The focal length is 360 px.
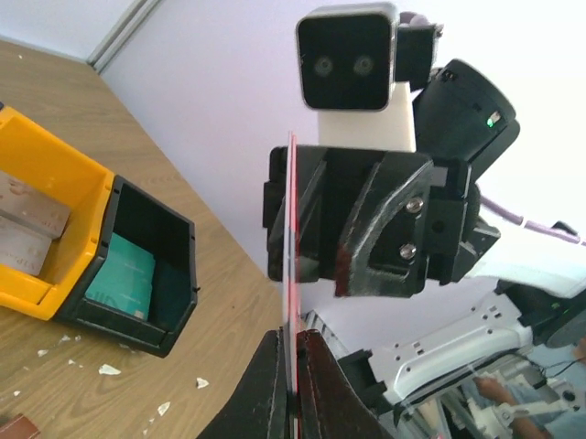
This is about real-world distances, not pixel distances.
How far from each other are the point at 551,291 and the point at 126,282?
1.579 feet

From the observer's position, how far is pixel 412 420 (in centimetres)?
87.9

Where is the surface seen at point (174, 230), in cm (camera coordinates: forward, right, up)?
(48.9, -16.0, -0.9)

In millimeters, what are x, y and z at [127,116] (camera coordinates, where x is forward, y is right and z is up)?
(721, -331, 216)

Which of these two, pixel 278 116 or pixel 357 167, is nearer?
pixel 357 167

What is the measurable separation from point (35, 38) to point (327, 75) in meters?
0.71

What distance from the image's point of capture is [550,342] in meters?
0.41

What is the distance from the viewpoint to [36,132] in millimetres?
369

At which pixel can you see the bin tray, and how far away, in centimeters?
[181, 274], 43.7 centimeters

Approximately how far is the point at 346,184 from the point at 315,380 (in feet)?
0.39

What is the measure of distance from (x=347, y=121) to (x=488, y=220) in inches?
8.40

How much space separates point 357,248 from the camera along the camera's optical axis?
10.7cm

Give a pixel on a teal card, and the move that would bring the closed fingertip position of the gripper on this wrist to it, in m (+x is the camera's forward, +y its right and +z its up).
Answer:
(124, 279), offset (0.332, -0.201, -0.033)

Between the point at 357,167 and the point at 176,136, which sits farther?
the point at 176,136

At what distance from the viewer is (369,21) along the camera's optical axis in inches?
5.79

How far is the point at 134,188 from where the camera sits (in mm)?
438

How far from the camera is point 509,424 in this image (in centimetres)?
126.4

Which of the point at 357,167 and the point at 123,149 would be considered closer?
the point at 357,167

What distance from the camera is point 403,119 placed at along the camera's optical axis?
174 millimetres
